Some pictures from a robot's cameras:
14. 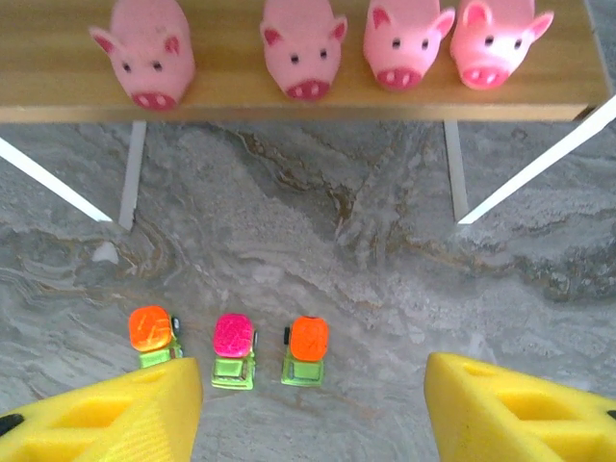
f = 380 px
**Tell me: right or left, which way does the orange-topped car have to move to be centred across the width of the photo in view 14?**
Right.

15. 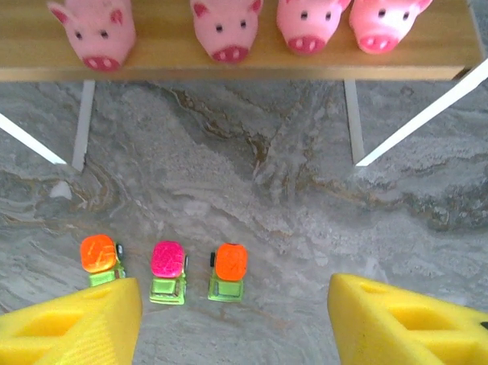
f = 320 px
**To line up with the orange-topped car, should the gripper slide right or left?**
Left.

